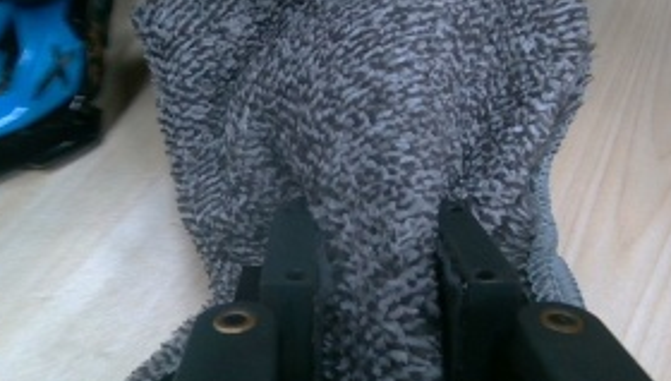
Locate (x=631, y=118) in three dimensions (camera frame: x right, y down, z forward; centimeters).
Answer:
(10.5, -2.5, 18.8)

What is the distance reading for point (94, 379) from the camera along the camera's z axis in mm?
112

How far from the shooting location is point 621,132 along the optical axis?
18.3 cm

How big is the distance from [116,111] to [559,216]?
0.13 m

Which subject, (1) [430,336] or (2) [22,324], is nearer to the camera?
(1) [430,336]

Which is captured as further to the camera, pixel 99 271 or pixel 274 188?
pixel 99 271

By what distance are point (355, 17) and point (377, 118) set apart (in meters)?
0.02

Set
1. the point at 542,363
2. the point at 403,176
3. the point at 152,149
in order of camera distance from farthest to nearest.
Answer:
the point at 152,149 > the point at 403,176 > the point at 542,363

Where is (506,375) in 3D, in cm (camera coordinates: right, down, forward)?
(2.4, 2.6, 7.3)

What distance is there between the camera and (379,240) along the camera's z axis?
8.1 centimetres

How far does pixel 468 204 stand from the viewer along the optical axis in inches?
3.63

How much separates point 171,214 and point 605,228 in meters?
0.13

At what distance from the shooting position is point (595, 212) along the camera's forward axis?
16.6cm

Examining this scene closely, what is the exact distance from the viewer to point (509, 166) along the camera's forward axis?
9.5 centimetres

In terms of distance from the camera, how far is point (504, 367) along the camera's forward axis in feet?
0.24

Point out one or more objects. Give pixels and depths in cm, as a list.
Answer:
- grey terry cloth (375, 99): 8.7 cm

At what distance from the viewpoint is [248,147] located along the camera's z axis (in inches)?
3.84

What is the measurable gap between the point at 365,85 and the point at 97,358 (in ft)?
0.28
